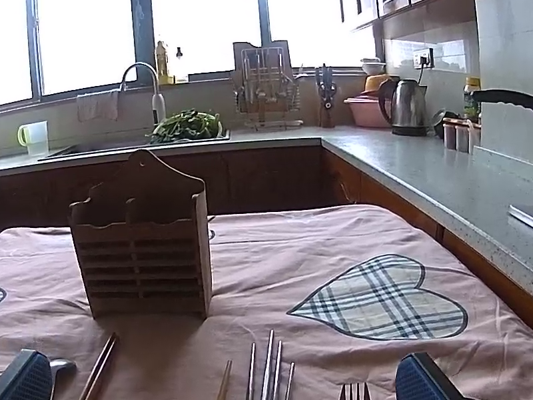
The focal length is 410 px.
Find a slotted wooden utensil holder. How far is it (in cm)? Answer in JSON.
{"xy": [143, 244], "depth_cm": 43.5}
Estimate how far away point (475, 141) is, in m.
0.998
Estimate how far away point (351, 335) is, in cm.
38.9
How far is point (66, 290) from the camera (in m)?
0.540
